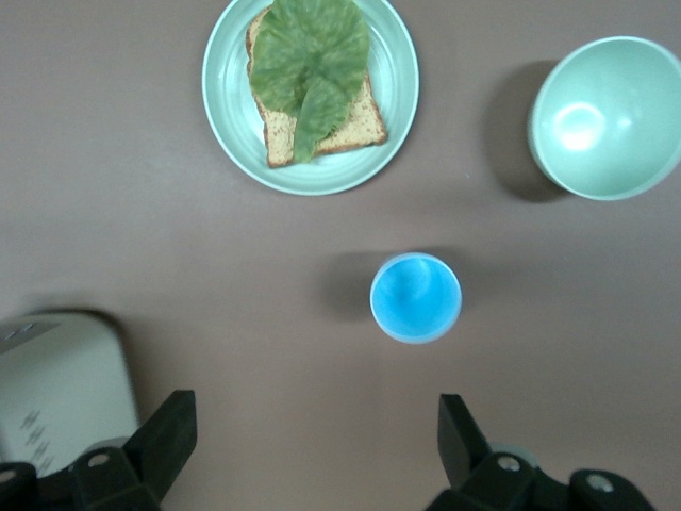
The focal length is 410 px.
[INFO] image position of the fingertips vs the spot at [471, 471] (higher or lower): higher
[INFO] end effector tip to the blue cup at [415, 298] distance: 0.28 metres
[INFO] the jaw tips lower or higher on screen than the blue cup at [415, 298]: lower
